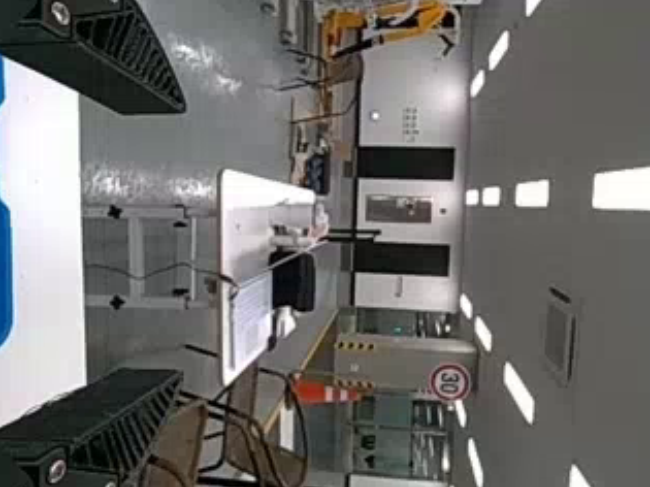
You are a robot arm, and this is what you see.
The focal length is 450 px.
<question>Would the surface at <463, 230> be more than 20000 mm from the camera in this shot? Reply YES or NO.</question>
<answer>NO</answer>
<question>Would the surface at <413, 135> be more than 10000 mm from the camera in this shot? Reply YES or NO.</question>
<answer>NO</answer>
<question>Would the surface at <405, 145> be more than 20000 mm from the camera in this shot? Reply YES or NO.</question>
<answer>NO</answer>
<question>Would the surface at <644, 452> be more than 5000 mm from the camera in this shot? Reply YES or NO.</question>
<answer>NO</answer>
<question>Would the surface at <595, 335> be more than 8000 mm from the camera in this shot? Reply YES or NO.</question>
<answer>NO</answer>
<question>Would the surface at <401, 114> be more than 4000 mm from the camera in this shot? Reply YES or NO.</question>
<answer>YES</answer>
